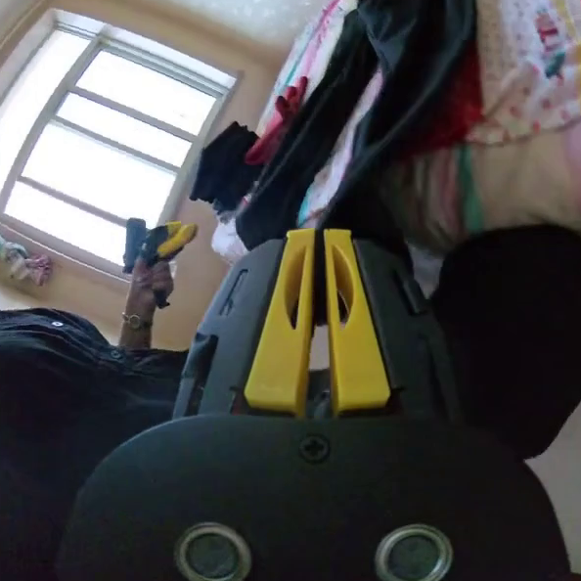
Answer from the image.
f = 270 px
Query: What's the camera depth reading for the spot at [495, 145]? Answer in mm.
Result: About 153 millimetres.
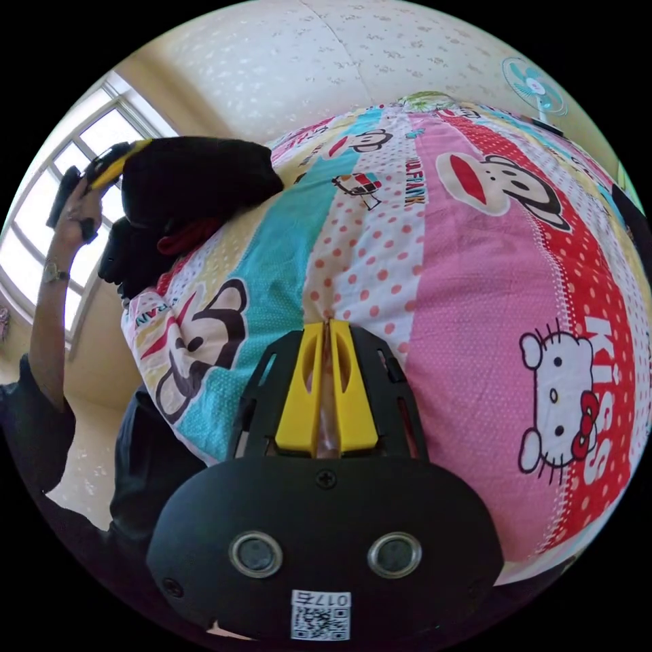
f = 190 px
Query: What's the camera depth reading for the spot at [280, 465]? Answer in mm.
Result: About 47 millimetres.
